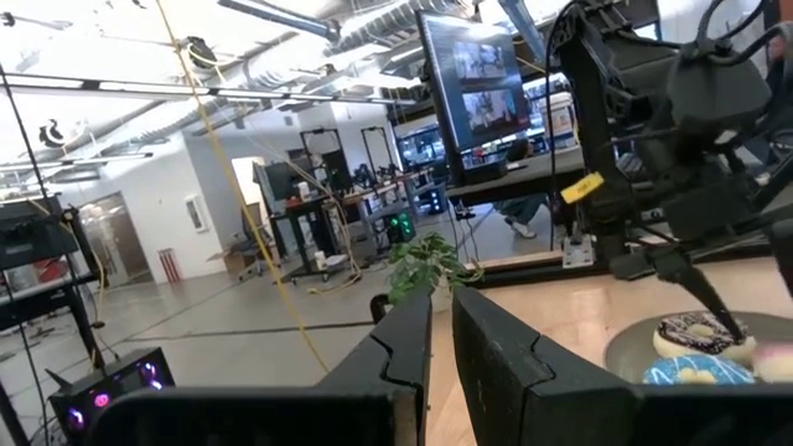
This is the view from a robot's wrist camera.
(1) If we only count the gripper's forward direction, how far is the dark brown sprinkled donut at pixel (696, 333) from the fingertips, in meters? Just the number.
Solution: 0.233
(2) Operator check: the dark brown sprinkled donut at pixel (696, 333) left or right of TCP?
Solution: right
